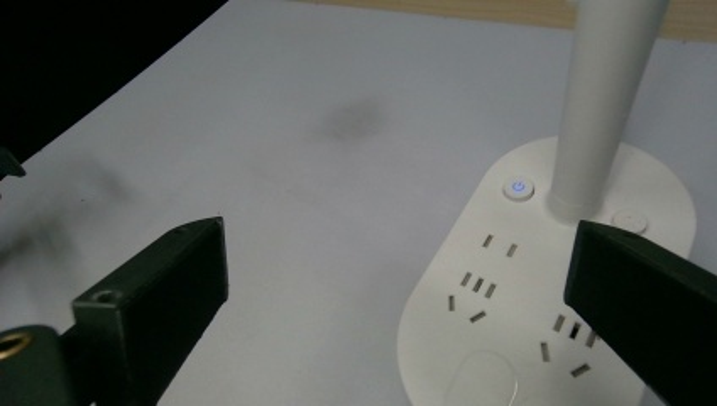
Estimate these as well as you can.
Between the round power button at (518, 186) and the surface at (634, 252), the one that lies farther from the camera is the round power button at (518, 186).
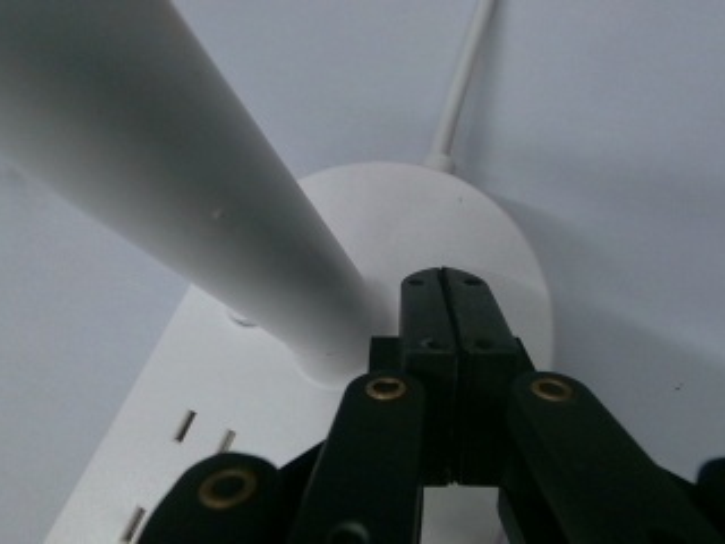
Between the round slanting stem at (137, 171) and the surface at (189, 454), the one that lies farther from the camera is the surface at (189, 454).
